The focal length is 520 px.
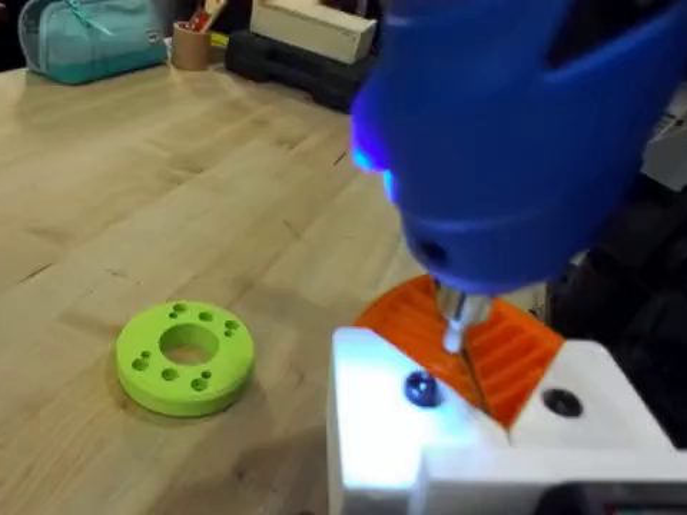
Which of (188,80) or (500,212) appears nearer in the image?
(500,212)

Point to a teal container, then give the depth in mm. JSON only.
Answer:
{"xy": [95, 33], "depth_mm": 722}

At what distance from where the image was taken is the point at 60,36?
68.4 cm

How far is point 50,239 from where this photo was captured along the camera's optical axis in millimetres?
442

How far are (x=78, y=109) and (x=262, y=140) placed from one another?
0.791ft

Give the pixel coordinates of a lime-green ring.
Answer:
[186,355]

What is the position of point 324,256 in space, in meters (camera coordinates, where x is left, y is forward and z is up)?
(0.020, 0.532, 0.001)

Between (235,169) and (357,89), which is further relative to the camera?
(357,89)

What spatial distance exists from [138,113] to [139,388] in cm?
48.6

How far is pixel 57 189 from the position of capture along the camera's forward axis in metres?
0.505

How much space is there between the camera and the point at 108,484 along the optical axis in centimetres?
29.2

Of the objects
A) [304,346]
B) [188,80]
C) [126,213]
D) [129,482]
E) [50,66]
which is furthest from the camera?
[188,80]

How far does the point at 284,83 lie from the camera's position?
3.072 ft

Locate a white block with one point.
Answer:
(430, 428)

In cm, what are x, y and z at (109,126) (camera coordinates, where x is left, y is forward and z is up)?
(29.5, 64.1, 16.5)

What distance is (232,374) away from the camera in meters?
0.352

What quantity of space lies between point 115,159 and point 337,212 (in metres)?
0.261

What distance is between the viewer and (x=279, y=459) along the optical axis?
336mm

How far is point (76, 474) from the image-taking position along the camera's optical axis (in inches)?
11.47

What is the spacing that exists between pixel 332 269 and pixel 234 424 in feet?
0.683
